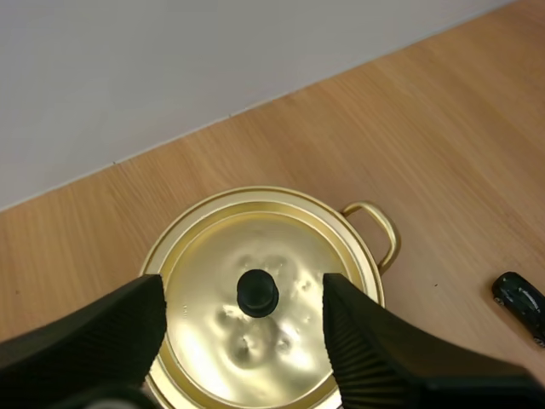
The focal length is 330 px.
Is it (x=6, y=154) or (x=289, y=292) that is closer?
(x=289, y=292)

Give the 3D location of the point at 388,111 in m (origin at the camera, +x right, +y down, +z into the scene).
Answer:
(0.131, -0.110, 0.393)

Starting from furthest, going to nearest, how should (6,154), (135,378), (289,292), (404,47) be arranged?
1. (404,47)
2. (6,154)
3. (289,292)
4. (135,378)

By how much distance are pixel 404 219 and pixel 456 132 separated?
0.442ft

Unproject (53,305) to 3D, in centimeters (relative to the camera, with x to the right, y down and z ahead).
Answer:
(-20.2, 9.1, 29.4)

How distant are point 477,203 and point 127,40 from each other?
0.357 metres

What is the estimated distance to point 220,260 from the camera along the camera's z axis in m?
0.237

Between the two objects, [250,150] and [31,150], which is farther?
[250,150]

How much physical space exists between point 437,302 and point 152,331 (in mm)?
265

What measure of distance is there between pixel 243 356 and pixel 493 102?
40.6cm

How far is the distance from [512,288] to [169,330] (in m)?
0.281

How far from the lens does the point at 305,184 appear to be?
34.8 centimetres

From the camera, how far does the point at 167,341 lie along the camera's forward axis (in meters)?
0.214

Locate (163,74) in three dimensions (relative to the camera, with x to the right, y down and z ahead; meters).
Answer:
(-0.105, -0.118, 0.300)

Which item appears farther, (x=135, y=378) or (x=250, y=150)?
(x=250, y=150)

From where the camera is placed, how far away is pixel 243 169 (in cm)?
35.7

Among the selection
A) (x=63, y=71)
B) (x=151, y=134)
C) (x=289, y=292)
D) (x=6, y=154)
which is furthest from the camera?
(x=151, y=134)

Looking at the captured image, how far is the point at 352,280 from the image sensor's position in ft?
0.768

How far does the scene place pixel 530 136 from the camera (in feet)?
1.235

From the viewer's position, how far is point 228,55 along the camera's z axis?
319mm

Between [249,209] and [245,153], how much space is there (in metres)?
0.125

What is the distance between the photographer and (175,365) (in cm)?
20.9

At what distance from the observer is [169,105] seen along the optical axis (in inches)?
13.08
